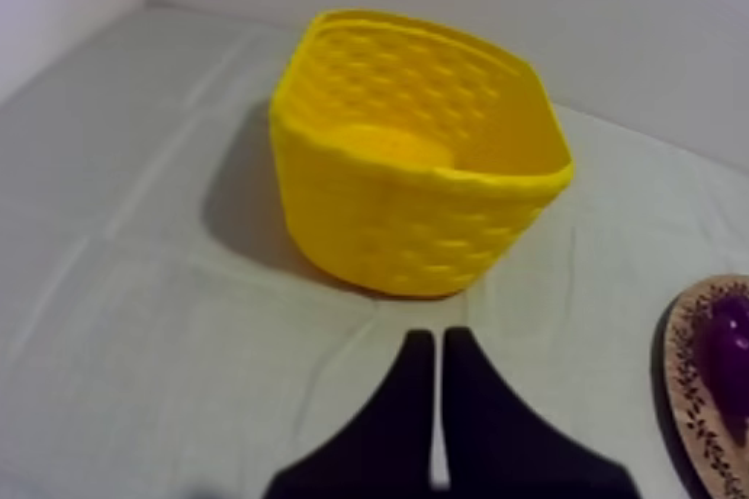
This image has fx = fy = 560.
To reach the round wooden board located at [733, 453], the basket located at [357, 125] would have to move horizontally in the image, toward the right.
the round wooden board located at [733, 453] is the destination; in depth from the camera, the basket located at [357, 125] goes closer
the on-screen vertical direction for getting the round wooden board located at [733, 453] to the basket located at [357, 125] is up
